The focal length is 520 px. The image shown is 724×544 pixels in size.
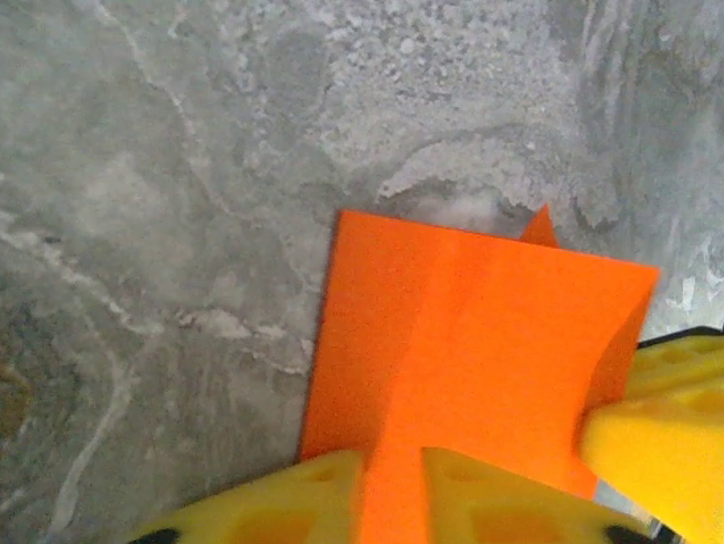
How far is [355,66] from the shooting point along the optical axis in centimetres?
7.8

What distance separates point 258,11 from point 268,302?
0.038 m

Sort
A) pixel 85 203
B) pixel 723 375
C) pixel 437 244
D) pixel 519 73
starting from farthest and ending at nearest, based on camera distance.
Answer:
1. pixel 723 375
2. pixel 519 73
3. pixel 437 244
4. pixel 85 203

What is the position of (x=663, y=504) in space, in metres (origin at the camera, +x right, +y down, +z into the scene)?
(0.071, 0.055, 0.117)

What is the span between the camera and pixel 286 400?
0.082 meters

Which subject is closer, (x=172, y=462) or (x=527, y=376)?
(x=172, y=462)

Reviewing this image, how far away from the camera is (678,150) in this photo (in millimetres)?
210

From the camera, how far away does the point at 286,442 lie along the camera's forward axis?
84mm

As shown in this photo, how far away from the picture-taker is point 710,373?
0.140 m

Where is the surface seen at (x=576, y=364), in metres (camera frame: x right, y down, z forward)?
(0.051, 0.022, 0.120)

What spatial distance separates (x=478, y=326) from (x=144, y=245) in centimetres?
6.2

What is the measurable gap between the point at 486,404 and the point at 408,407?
21 mm

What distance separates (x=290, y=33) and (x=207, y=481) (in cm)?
6.3

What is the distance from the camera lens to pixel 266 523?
7.1 cm

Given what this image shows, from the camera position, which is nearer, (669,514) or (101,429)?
(101,429)

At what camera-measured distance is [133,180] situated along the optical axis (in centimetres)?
5.9

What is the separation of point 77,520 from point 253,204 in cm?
4.4

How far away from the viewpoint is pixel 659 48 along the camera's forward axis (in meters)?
0.170

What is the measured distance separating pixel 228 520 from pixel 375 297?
0.038m

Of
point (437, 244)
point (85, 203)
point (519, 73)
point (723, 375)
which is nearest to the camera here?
point (85, 203)

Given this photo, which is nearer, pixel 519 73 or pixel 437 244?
pixel 437 244

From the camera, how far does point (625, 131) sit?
0.162 m

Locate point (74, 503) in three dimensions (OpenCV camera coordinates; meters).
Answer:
(-0.034, 0.027, 0.061)
